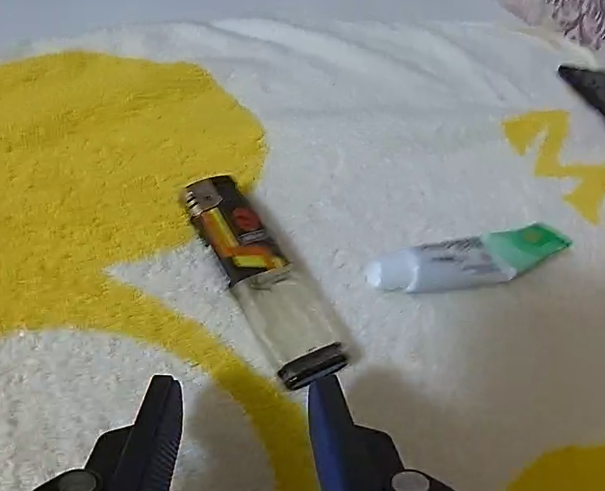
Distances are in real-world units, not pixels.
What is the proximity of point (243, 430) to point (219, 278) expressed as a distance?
0.052 metres

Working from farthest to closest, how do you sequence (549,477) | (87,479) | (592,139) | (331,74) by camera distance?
1. (592,139)
2. (331,74)
3. (549,477)
4. (87,479)

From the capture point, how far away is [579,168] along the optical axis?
0.857 feet

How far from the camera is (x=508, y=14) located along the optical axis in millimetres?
428

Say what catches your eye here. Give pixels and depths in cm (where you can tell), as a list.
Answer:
- clear fuel tank (265, 284)
- white-and-yellow terry towel (44, 418): 11.9 cm
- white-and-green squeeze tube (469, 257): 18.7 cm

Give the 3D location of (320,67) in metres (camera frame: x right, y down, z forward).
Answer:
(0.012, -0.098, 0.262)

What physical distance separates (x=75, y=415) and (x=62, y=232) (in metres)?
0.068

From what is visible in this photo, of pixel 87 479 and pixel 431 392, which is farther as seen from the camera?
pixel 431 392

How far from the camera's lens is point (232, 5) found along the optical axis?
0.302m

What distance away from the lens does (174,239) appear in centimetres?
16.9

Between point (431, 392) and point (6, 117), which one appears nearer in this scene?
point (431, 392)

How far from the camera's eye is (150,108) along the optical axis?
0.212 m

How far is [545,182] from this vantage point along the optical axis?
0.792ft

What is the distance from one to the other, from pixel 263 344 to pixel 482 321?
0.083 metres

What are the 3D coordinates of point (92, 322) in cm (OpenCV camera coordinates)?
(-6.4, 2.4, 14.2)

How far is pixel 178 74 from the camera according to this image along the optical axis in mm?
233

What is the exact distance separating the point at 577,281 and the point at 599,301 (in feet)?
0.047

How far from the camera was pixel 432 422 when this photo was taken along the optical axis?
14.6cm
